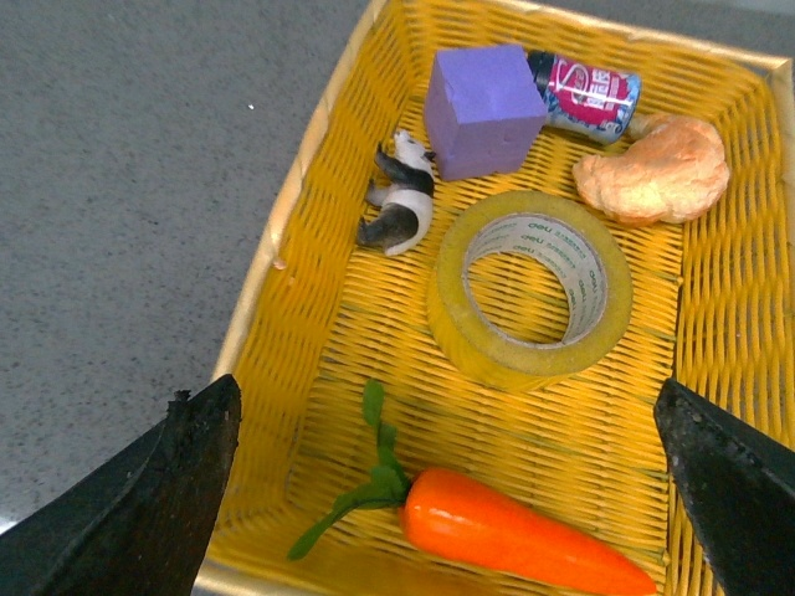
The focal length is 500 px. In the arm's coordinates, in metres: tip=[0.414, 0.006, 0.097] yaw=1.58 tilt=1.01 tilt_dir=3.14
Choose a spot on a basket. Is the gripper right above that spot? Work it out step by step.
Basket: at (329, 317)
Where the gripper would land: (402, 494)
Offset right in the picture ≈ -0.044 m
Offset up in the picture ≈ 0.102 m
Picture right, in the arm's axes = (cos(yaw), sin(yaw)) = (cos(1.58), sin(1.58)) = (-0.009, 1.000)
Picture up, in the arm's axes = (-sin(yaw), cos(yaw)) = (-1.000, -0.009)
Move = offset right * picture right + offset up * picture up = -0.044 * (-0.009, 1.000) + 0.102 * (-1.000, -0.009) = (-0.102, -0.045) m
New position = tip + move = (0.414, 0.006) + (-0.102, -0.045) = (0.312, -0.039) m
Length of the move = sqrt((-0.102)^2 + (-0.045)^2) = 0.111 m
Lined up (within 0.02 m)? 0.111 >= 0.02, so no
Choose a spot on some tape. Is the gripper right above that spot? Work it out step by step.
Tape: at (542, 226)
Where the gripper would land: (402, 494)
Offset right in the picture ≈ 0.080 m
Offset up in the picture ≈ 0.148 m
Picture right, in the arm's axes = (cos(yaw), sin(yaw)) = (cos(1.58), sin(1.58)) = (-0.009, 1.000)
Picture up, in the arm's axes = (-sin(yaw), cos(yaw)) = (-1.000, -0.009)
Move = offset right * picture right + offset up * picture up = 0.080 * (-0.009, 1.000) + 0.148 * (-1.000, -0.009) = (-0.149, 0.079) m
New position = tip + move = (0.414, 0.006) + (-0.149, 0.079) = (0.265, 0.085) m
Length of the move = sqrt((-0.149)^2 + 0.079^2) = 0.169 m
Lined up (within 0.02 m)? 0.169 >= 0.02, so no
